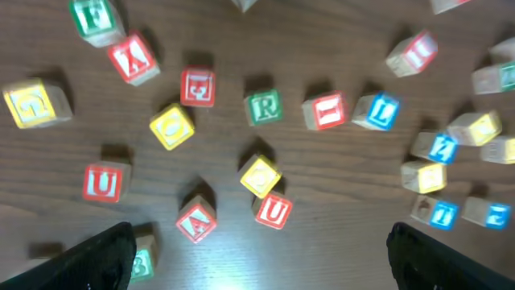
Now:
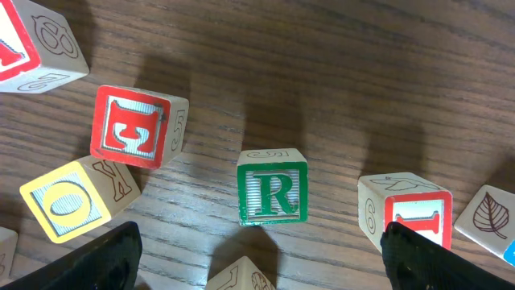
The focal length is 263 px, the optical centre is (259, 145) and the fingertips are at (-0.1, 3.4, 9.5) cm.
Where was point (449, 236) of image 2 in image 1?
[341, 113]
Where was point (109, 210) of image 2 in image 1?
[192, 129]
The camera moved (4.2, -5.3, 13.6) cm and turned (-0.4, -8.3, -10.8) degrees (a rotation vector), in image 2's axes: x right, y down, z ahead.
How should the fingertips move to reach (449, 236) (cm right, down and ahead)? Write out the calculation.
Match in image 1: (341, 113)
Lens distortion: small
With the camera's turn undone = (341, 113) rotated by (0.4, 8.3, 10.8) degrees = (390, 130)
Shift in y = 130 - 236 = -106 px
Pixels from centre = 130 - 145 = -15 px
Depth = (focal length * move down - pixels from centre * move ahead) / shift = (263 * (-5.3) - (-15) * 13.6) / (-106) = (-1393.9 - (-204)) / (-106) = -1189.9 / (-106) = 11.2 cm
Right of the camera = (x - centre x) * depth / focal length = (449 - 259) * 11.2 / 263 = 8.1 cm
Down from the camera = (y - centre y) * depth / focal length = (236 - 145) * 11.2 / 263 = 3.9 cm
Offset = (right, down, depth) - fingertips = (8.1, 3.9, 11.2) - (-0.1, 3.4, 9.5) = (8.2, 0.5, 1.7) cm
Is that point where the fingertips would close? no
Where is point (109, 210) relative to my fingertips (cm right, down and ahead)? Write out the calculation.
Match in image 1: (192, 129)
Lens distortion: small
With the camera's turn undone = (192, 129) rotated by (0.4, 8.3, 10.8) degrees = (235, 119)
Shift in x = 235 - 109 = 126 px
Pixels from centre = 235 - 259 = -24 px
Depth = (focal length * move right - pixels from centre * move ahead) / shift = (263 * 4.2 - (-24) * 13.6) / 126 = (1104.6 - (-326.4)) / 126 = 1431 / 126 = 11.4 cm
Right of the camera = (x - centre x) * depth / focal length = (109 - 259) * 11.4 / 263 = -6.5 cm
Down from the camera = (y - centre y) * depth / focal length = (210 - 145) * 11.4 / 263 = 2.8 cm
Offset = (right, down, depth) - fingertips = (-6.5, 2.8, 11.4) - (-0.1, 3.4, 9.5) = (-6.4, -0.6, 1.9) cm
Is that point where the fingertips would close? no
